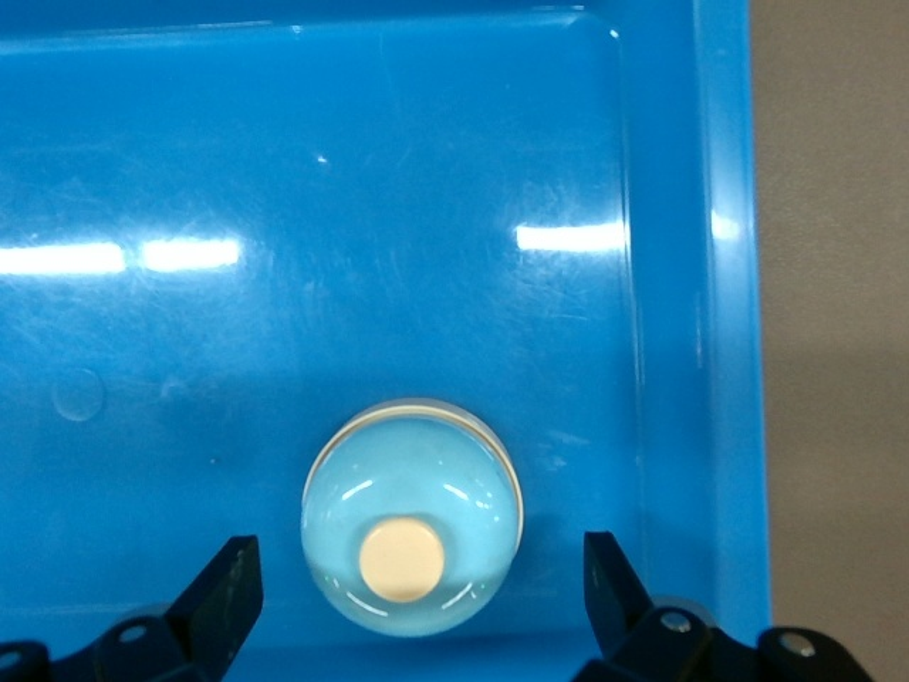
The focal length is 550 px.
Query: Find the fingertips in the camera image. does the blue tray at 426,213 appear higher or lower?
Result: higher
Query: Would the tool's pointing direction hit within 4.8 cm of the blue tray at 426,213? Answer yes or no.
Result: no
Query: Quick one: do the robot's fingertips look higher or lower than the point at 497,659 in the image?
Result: higher
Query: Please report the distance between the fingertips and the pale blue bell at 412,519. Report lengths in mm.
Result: 38 mm
